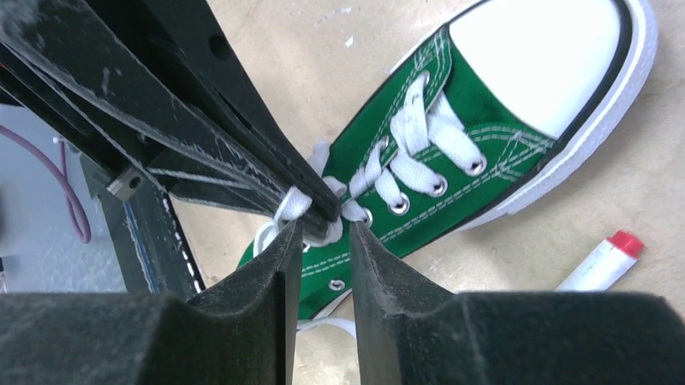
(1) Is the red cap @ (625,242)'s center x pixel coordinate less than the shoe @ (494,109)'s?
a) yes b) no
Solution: b)
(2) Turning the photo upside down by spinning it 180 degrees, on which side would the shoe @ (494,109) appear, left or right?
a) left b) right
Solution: a)
